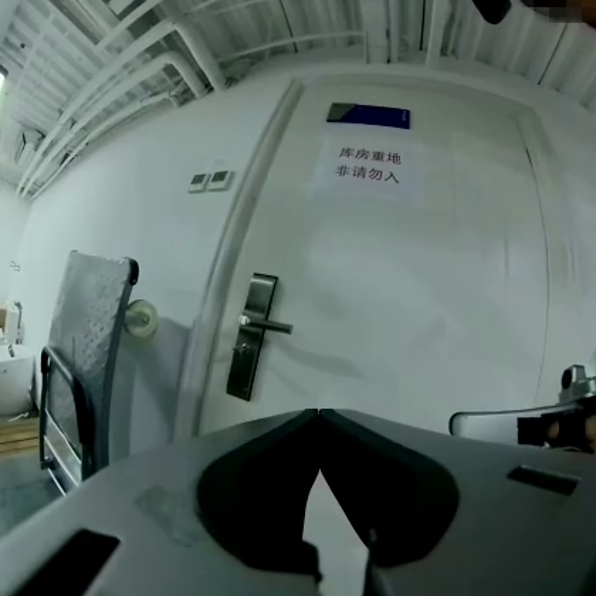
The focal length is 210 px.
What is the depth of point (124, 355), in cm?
66.4
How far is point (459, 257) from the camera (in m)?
0.466
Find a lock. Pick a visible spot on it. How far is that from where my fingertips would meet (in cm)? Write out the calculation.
Where the fingertips would meet: pixel (326, 402), depth ≈ 11.0 cm
Lock: pixel (251, 337), depth ≈ 52.2 cm
Forward = object depth - fingertip depth = 52.2 - 11.0 = 41.2 cm
Right of the fingertips ≈ -15.7 cm
Down from the fingertips ≈ 3.1 cm
Distance = √(forward² + right² + down²) = √(41.2² + (-15.7)² + 3.1²) = 44.2 cm
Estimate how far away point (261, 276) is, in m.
0.547
